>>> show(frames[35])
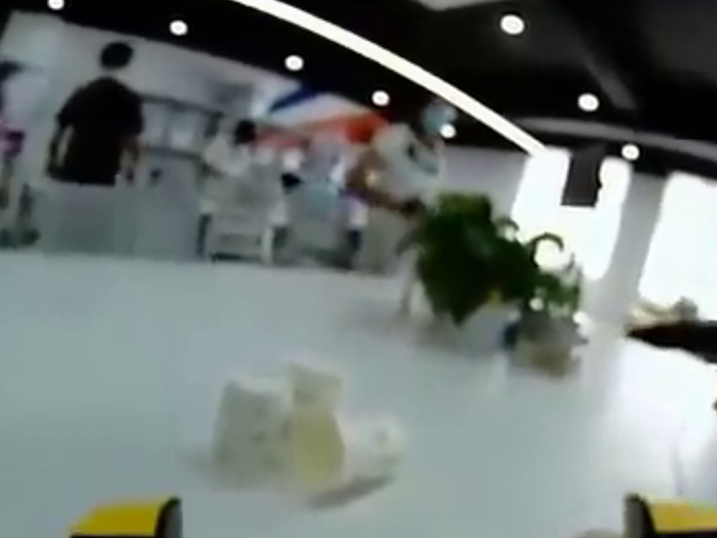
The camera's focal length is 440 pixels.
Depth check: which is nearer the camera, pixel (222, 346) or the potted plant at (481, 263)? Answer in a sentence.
From the camera's viewpoint, the closer of pixel (222, 346) and the potted plant at (481, 263) is pixel (222, 346).
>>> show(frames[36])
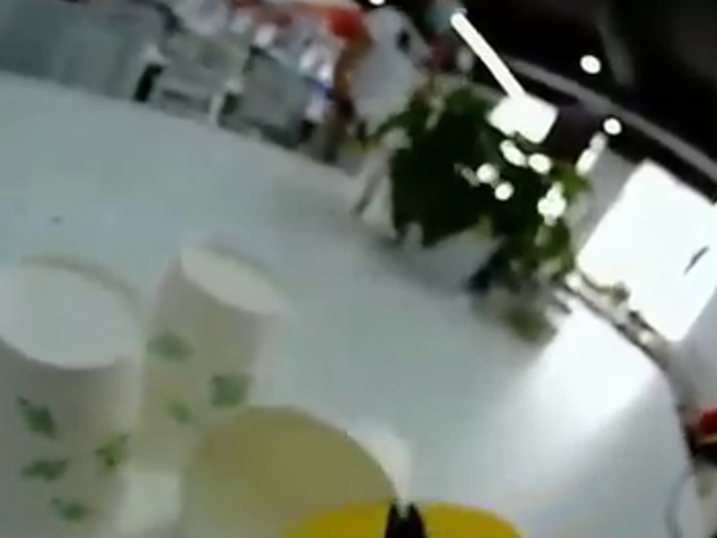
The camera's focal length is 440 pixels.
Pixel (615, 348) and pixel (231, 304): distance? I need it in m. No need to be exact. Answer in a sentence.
Measured point to point, pixel (615, 348) and pixel (231, 304) are 1.36 metres apart.
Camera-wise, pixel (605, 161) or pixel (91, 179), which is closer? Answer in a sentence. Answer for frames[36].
From the camera's viewpoint, the closer of pixel (605, 161) and pixel (91, 179) is pixel (91, 179).
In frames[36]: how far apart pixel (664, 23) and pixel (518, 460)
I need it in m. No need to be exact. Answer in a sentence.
The distance separating pixel (664, 23) and pixel (518, 460) is roughly 3.50 metres.
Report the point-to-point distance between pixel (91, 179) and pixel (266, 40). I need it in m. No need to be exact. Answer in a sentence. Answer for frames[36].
The direct distance between pixel (91, 179) and pixel (266, 40) works out to 4.94 metres.
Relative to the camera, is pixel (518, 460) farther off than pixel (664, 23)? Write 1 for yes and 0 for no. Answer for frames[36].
0
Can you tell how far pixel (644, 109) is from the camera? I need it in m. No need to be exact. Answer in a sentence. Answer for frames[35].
Looking through the camera, pixel (644, 109) is about 3.59 metres away.
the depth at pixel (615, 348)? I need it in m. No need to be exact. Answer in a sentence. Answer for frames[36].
From the lens, pixel (615, 348) is about 1.19 metres away.
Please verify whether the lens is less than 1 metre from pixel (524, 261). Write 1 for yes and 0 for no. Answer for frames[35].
1
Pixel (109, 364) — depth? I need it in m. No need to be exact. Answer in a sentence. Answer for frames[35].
Pixel (109, 364) sits 0.44 metres from the camera.
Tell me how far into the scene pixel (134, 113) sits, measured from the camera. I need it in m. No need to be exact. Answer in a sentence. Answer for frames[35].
Looking through the camera, pixel (134, 113) is about 2.13 metres away.
